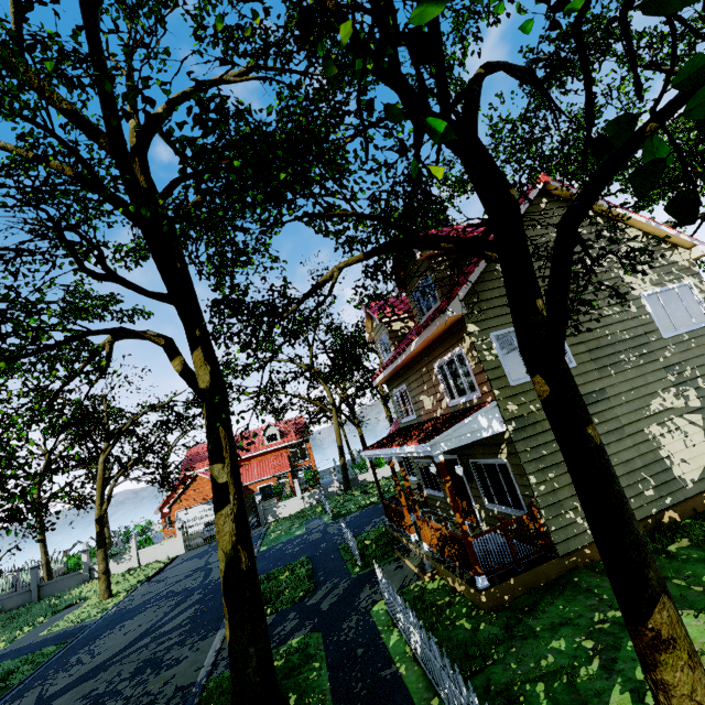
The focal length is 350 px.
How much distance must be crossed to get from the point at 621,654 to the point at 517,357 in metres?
5.70

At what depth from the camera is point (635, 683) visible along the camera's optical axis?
4.56 metres

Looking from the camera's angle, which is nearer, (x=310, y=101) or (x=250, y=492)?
(x=310, y=101)

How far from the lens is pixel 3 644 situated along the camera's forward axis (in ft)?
53.0

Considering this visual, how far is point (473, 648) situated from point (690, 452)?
7.34 metres

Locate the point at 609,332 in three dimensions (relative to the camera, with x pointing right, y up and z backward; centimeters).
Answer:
(691, 55, -948)

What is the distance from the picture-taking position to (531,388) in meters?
8.62

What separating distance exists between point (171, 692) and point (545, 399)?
10754 mm

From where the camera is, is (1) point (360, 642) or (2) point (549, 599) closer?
(2) point (549, 599)

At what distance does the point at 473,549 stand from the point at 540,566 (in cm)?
147

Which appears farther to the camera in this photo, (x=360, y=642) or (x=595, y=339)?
(x=595, y=339)

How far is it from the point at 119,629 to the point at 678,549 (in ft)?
60.8

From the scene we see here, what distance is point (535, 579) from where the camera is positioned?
24.2 ft

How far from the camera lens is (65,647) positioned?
13.9 m

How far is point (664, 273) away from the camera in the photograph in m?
10.4

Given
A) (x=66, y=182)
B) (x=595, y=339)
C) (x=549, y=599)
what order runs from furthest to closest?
(x=66, y=182) > (x=595, y=339) > (x=549, y=599)

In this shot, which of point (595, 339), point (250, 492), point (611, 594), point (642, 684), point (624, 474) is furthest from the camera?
point (250, 492)

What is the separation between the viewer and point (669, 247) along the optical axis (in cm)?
1073

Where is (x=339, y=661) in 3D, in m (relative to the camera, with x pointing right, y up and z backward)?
(-0.26, -6.28, -7.17)

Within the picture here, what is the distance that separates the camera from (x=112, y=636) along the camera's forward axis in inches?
527

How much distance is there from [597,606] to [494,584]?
1.78m

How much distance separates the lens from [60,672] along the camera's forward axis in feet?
37.7

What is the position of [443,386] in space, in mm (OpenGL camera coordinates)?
(2808, -1038, -10891)
